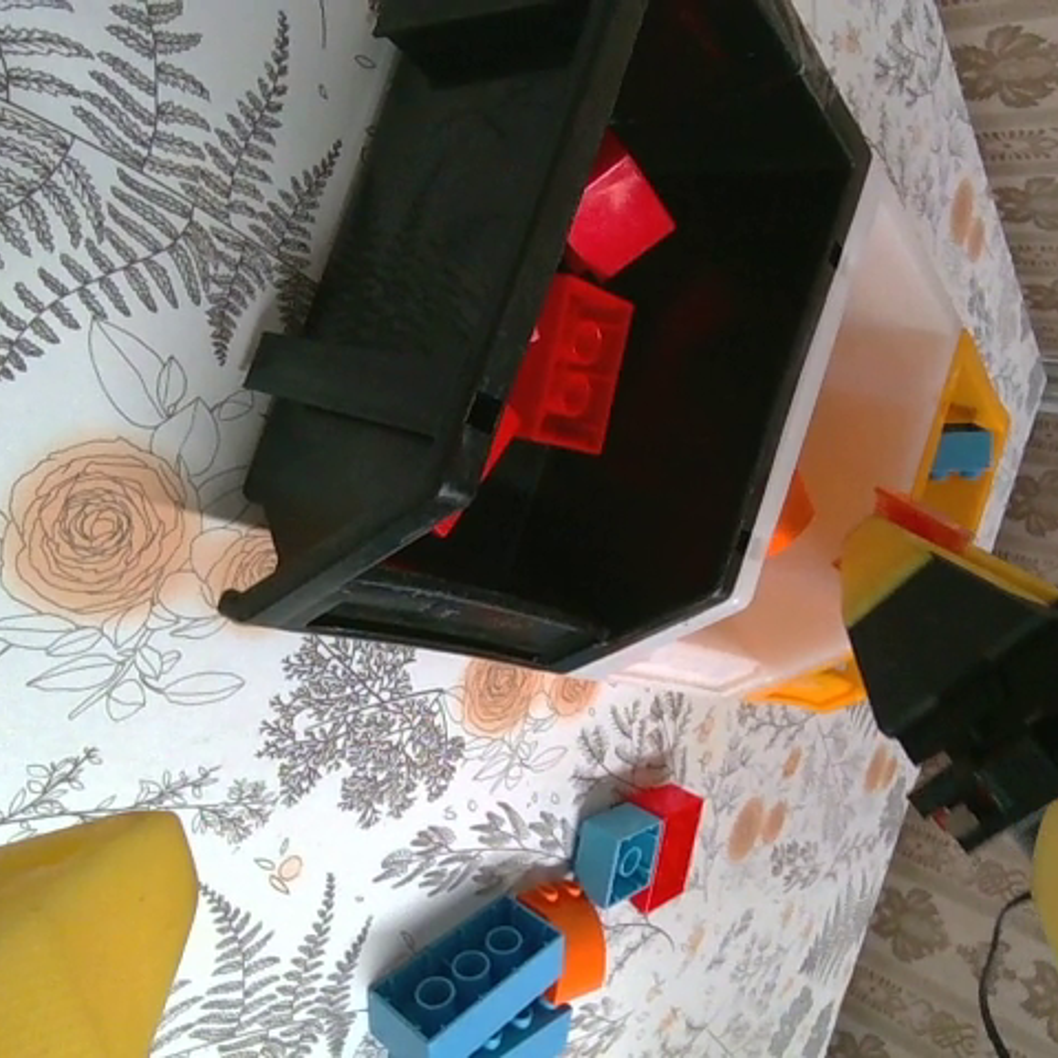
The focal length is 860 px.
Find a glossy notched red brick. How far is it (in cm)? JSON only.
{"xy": [668, 803], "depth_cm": 38.4}
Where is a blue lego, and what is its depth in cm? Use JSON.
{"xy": [616, 858], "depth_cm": 34.4}
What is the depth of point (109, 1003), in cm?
8.0
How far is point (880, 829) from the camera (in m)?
0.725
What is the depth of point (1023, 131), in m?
0.534
